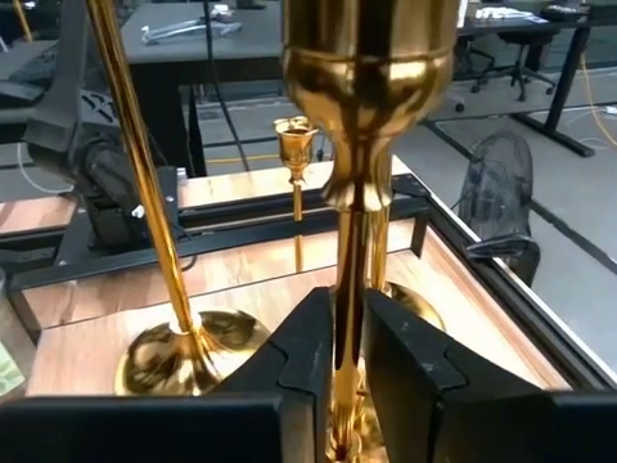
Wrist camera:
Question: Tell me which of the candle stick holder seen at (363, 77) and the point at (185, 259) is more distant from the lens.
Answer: the point at (185, 259)

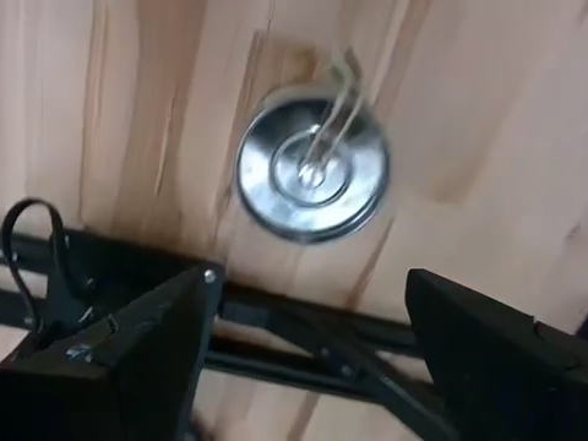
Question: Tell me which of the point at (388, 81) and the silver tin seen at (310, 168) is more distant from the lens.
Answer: the point at (388, 81)

